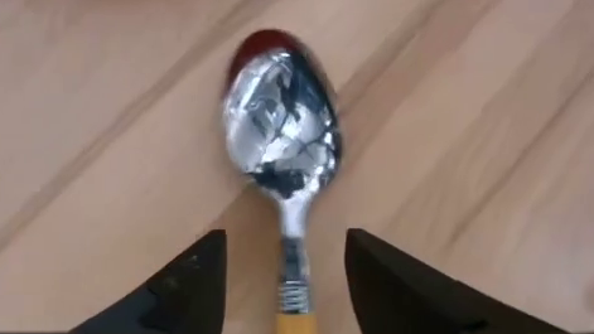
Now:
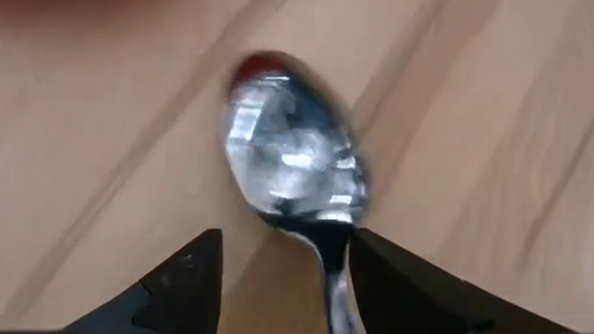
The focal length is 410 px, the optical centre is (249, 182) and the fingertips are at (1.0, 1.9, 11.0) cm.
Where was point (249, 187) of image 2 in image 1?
[237, 145]
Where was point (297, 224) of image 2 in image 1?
[272, 183]
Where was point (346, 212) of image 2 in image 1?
[315, 179]
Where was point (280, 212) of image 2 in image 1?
[261, 171]
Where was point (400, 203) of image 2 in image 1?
[361, 179]
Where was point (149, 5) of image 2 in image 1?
out of view
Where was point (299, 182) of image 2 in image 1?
[282, 148]
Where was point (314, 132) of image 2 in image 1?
[303, 108]
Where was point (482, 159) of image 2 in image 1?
[438, 153]
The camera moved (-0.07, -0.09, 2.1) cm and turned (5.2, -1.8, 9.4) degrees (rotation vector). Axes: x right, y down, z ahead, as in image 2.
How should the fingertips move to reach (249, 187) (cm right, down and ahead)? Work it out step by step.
Match in image 1: (237, 145)
Lens distortion: small
With the camera's turn undone = (237, 145) rotated by (-5.2, 1.8, -9.4) degrees = (247, 184)
Disparity in y = 184 - 187 = -3 px, too small to triangulate
Estimated depth ≈ 11.2 cm
Right of the camera = (x - centre x) * depth / focal length = (249 - 249) * 11.2 / 410 = 0.0 cm
Down from the camera = (y - centre y) * depth / focal length = (187 - 182) * 11.2 / 410 = 0.1 cm
Offset = (right, down, depth) - fingertips = (0.0, 0.1, 11.2) - (1.0, 1.9, 11.0) = (-1.0, -1.8, 0.2) cm
Between the fingers? maybe
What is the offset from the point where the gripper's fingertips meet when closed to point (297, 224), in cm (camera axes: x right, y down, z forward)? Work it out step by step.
Match in image 1: (272, 183)
Lens distortion: small
With the camera's turn undone = (272, 183) rotated by (-5.2, 1.8, -9.4) degrees = (288, 215)
Disparity in x = 288 - 297 = -9 px, too small to triangulate
Estimated depth ≈ 11.1 cm
Right of the camera = (x - centre x) * depth / focal length = (297 - 249) * 11.1 / 410 = 1.3 cm
Down from the camera = (y - centre y) * depth / focal length = (224 - 182) * 11.1 / 410 = 1.1 cm
Offset = (right, down, depth) - fingertips = (1.3, 1.1, 11.1) - (1.0, 1.9, 11.0) = (0.3, -0.8, 0.1) cm
Between the fingers? yes
